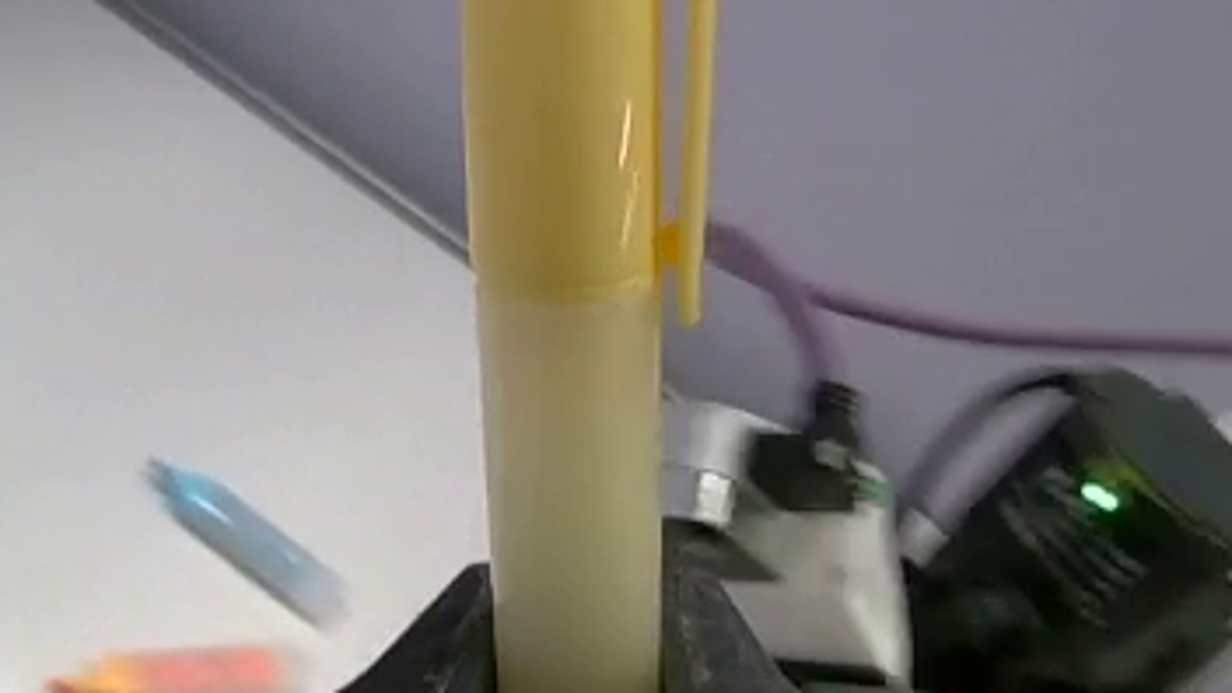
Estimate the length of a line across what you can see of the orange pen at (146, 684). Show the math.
Physical size ≈ 10.0 cm
Endpoints: (50, 691), (298, 673)
Apparent size = √((298 − 50)² + (691 − 673)²) = 249 px
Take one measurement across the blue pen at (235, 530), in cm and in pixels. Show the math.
Physical size ≈ 10.8 cm
Endpoints: (150, 464), (338, 611)
Apparent size = √((338 − 150)² + (611 − 464)²) = 239 px
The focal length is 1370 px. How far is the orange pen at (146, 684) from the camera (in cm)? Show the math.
Distance from the camera = focal length × physical size ÷ apparent size = 1370 × 10.0 ÷ 249 = 55.0 cm
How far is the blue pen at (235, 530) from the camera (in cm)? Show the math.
Distance from the camera = focal length × physical size ÷ apparent size = 1370 × 10.8 ÷ 239 = 61.9 cm
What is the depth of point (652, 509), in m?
0.109
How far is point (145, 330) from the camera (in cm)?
67.8
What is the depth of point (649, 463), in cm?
10.6
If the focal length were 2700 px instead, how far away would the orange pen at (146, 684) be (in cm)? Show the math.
Distance from the camera = focal length × physical size ÷ apparent size = 2700 × 10.0 ÷ 249 = 108.4 cm
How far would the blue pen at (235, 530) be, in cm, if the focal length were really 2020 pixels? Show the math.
Distance from the camera = focal length × physical size ÷ apparent size = 2020 × 10.8 ÷ 239 = 91.3 cm
